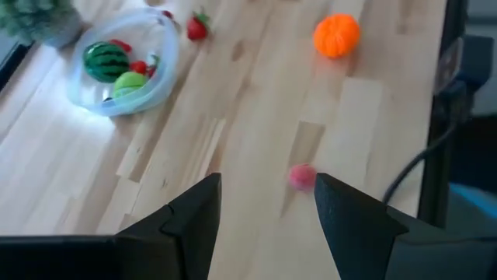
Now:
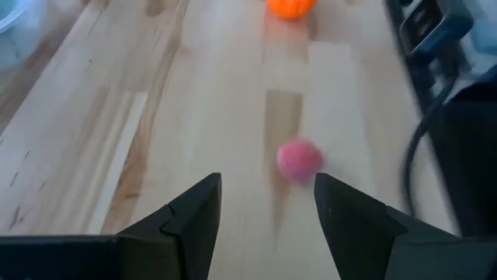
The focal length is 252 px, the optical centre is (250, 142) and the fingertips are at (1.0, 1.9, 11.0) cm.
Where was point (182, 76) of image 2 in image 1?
[247, 109]
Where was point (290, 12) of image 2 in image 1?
[331, 52]
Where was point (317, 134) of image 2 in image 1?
[327, 159]
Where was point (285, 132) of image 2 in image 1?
[304, 155]
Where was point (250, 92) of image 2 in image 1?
[288, 123]
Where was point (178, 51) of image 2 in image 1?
[248, 89]
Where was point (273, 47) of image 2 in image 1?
[316, 84]
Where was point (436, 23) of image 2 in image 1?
[452, 72]
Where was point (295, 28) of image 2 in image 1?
[337, 65]
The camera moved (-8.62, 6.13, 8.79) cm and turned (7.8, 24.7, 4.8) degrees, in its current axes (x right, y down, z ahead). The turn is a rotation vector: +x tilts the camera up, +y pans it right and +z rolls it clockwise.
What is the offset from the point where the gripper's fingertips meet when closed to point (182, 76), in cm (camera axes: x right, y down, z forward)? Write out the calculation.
Same point in image 1: (247, 109)
Lens distortion: small
Corrected for the turn = (247, 109) rotated by (-7.8, -24.7, -4.8) degrees = (129, 148)
Parallax in y = 148 - 76 = 72 px
Pixels from centre = 148 - 142 = 6 px
Depth = (focal length · move down - pixels from centre · move ahead) / parallax = (252 · 6.13 - 6 · 8.79) / 72 = (1544.76 - 52.74) / 72 = 1492.02 / 72 = 20.7 cm
Right of the camera = (x - centre x) · depth / focal length = (182 - 250) · 20.7 / 252 = -5.6 cm
Down from the camera = (y - centre y) · depth / focal length = (76 - 142) · 20.7 / 252 = -5.4 cm
Offset = (right, down, depth) - fingertips = (-5.6, -5.4, 20.7) - (1.0, 1.9, 11.0) = (-6.6, -7.3, 9.7) cm
Between the fingers? no
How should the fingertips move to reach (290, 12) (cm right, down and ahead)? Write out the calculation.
Same point in image 1: (331, 52)
Lens distortion: small
Corrected for the turn = (331, 52) rotated by (-7.8, -24.7, -4.8) degrees = (213, 90)
Parallax in y = 90 - 12 = 78 px
Pixels from centre = 90 - 142 = -52 px
Depth = (focal length · move down - pixels from centre · move ahead) / parallax = (252 · 6.13 - (-52) · 8.79) / 78 = (1544.76 - (-457.08)) / 78 = 2001.84 / 78 = 25.7 cm
Right of the camera = (x - centre x) · depth / focal length = (290 - 250) · 25.7 / 252 = 4.1 cm
Down from the camera = (y - centre y) · depth / focal length = (12 - 142) · 25.7 / 252 = -13.3 cm
Offset = (right, down, depth) - fingertips = (4.1, -13.3, 25.7) - (1.0, 1.9, 11.0) = (3.1, -15.2, 14.7) cm
Between the fingers? no
